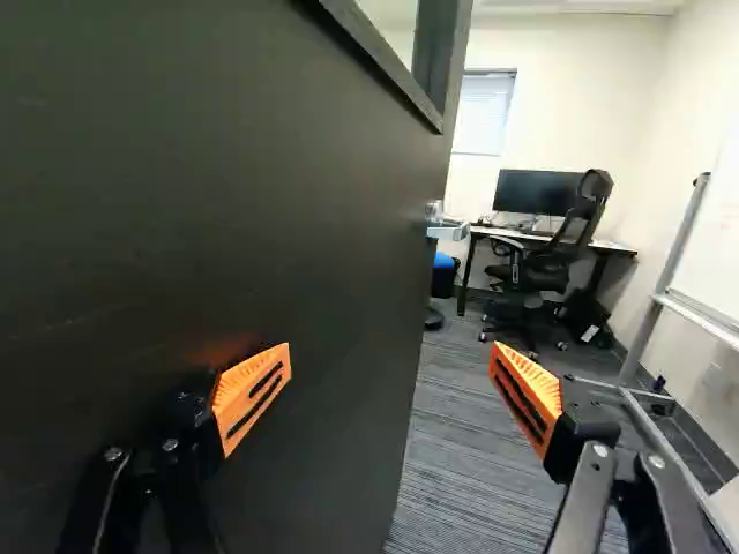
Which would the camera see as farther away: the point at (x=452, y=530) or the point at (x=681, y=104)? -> point at (x=681, y=104)
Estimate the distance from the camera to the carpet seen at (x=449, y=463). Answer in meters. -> 1.15
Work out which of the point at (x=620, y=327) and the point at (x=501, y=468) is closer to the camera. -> point at (x=501, y=468)
